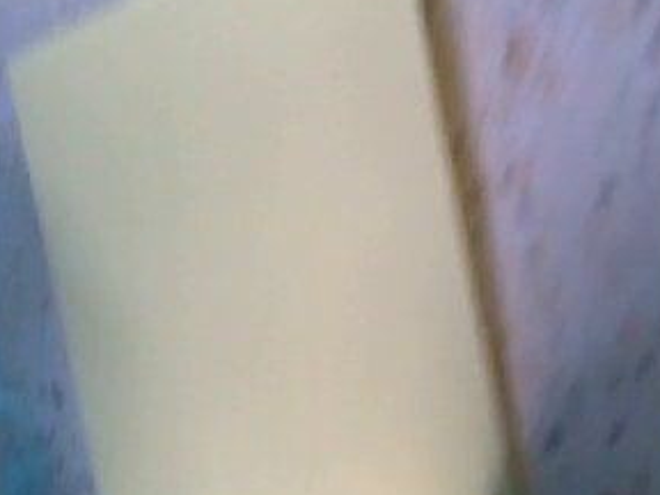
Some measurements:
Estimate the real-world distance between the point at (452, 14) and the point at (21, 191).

109 mm.

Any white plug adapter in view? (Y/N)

N.

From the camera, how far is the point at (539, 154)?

85 mm.

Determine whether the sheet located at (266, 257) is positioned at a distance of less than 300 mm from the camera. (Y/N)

Y.

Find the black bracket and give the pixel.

Not in the image.

